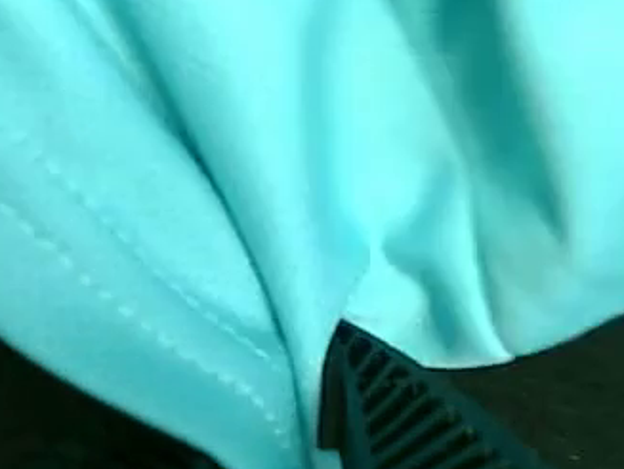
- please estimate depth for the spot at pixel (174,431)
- Approx. 10.5 cm.
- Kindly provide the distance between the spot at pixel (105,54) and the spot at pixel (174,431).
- Approx. 5.1 cm.
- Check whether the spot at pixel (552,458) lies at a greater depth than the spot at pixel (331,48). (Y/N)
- Y.
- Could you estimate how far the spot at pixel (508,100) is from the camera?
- Approx. 12.0 cm.
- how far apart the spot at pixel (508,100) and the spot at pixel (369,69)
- Approx. 2.0 cm.
